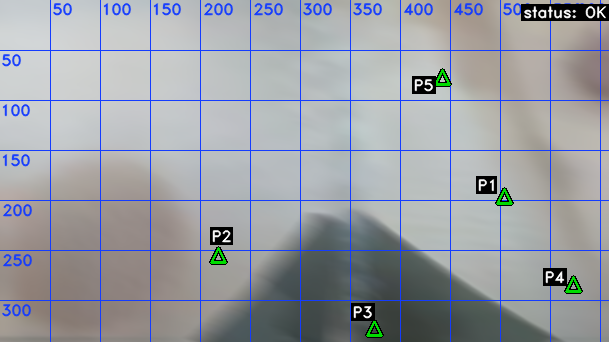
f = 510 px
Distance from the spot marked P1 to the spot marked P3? 31.7 cm
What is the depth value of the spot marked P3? 8.2 cm
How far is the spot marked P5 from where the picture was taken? 40.8 cm
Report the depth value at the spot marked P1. 37.0 cm
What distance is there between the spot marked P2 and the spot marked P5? 22.5 cm
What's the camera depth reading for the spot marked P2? 32.0 cm
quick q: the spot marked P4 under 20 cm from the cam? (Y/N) N
